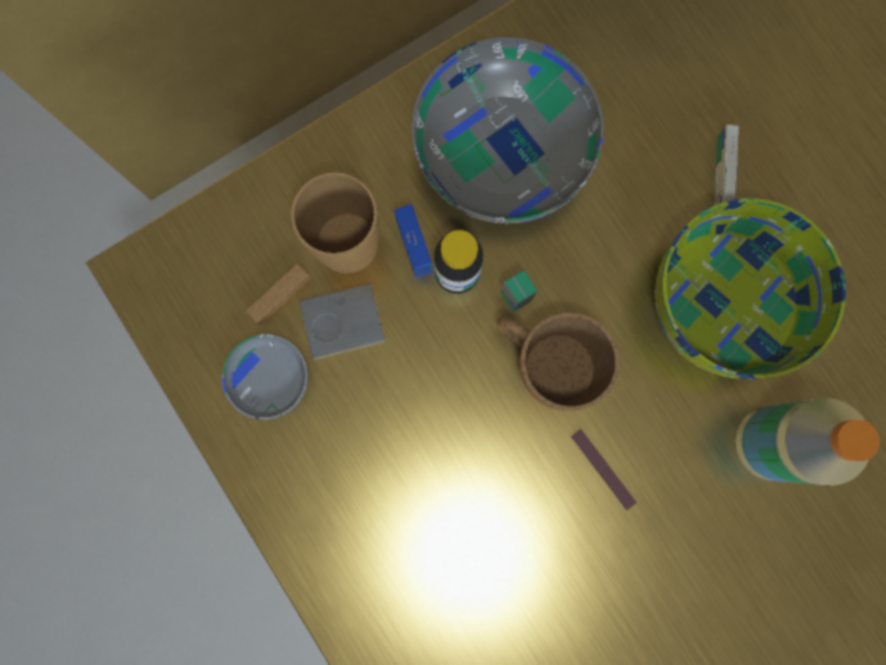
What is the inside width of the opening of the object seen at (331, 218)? 0.07 m
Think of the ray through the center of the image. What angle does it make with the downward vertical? 8°
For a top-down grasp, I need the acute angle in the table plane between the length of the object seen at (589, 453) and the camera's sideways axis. 53°
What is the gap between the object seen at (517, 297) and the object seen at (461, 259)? 0.02 m
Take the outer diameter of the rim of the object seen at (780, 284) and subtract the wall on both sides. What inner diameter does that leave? 0.15 m
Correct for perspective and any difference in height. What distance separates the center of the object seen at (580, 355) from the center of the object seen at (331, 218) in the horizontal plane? 0.23 m
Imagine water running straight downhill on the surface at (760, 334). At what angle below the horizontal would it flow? 0°
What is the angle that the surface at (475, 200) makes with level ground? 33°
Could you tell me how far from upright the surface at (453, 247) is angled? 90°
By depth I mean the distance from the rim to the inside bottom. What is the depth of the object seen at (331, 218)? 0.10 m
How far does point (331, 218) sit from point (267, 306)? 0.10 m
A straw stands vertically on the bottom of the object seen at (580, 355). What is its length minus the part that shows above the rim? 0.07 m
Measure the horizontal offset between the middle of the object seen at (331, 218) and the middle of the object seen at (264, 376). 0.15 m
